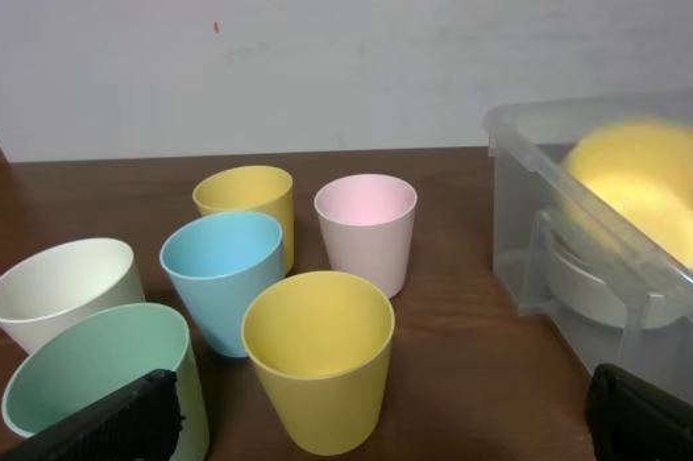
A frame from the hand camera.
Query: To close the horizontal gap between the green cup located at (129, 341) and the gripper by moving only the gripper, should it be shifted left or right?
Result: left
Query: A point further along the ray from the yellow cup located at (320, 318) past the green cup located at (129, 341) lies on which side of the green cup located at (129, 341), left or right?
Result: left
Query: Is there more horizontal room between the yellow bowl located at (648, 162) and the right edge of the photo than between it and the left edge?
Result: no
